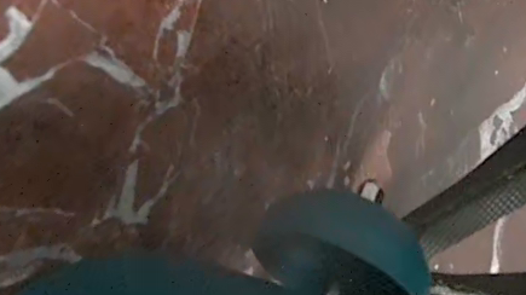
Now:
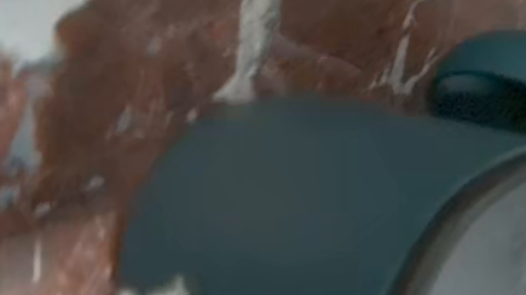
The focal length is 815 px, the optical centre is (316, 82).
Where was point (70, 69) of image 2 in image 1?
out of view
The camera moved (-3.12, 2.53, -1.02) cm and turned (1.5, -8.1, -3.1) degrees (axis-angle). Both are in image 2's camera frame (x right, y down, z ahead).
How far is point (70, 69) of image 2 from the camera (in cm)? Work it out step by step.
Match in image 1: out of view, so can't triangulate
Estimated depth ≈ 11.3 cm
